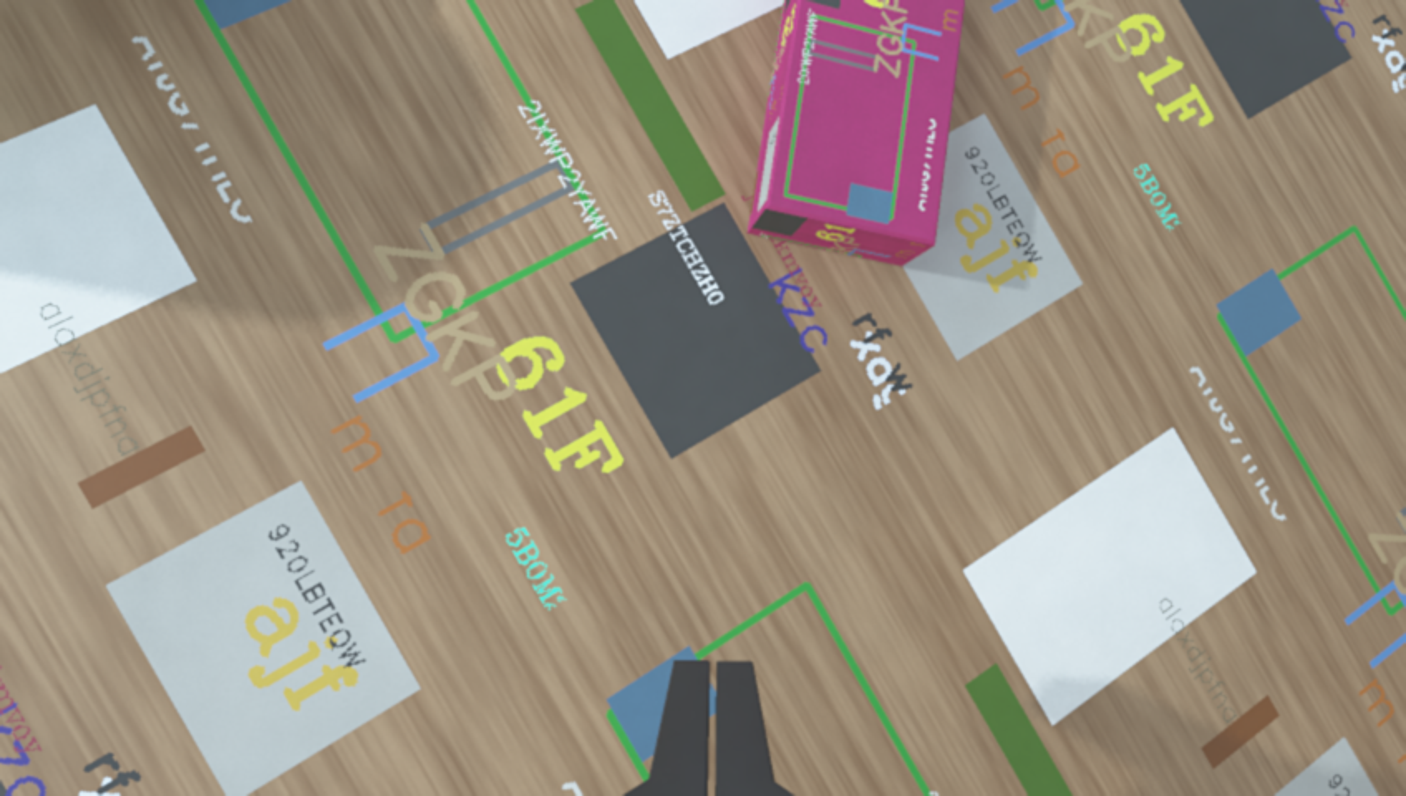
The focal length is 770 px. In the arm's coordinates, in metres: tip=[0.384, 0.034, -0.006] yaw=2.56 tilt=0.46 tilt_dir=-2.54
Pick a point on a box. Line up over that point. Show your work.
Box: at (858, 126)
Going straight down, the gripper lands at: (670, 620)
Offset right in the image ≈ 0.041 m
Offset up in the image ≈ 0.120 m
Image right, in the arm's axes = (cos(yaw), sin(yaw)) = (cos(2.56), sin(2.56)) = (-0.836, 0.549)
Image up, in the arm's axes = (-sin(yaw), cos(yaw)) = (-0.549, -0.836)
Move = offset right × image right + offset up × image up = 0.041 × (-0.836, 0.549) + 0.120 × (-0.549, -0.836) = (-0.100, -0.078) m
New position = tip + move = (0.384, 0.034) + (-0.100, -0.078) = (0.284, -0.044) m
Length of the move = √((-0.100)² + (-0.078)²) = 0.127 m
Lined up before moving (within 0.02 m)? 0.127 ≥ 0.02, so no
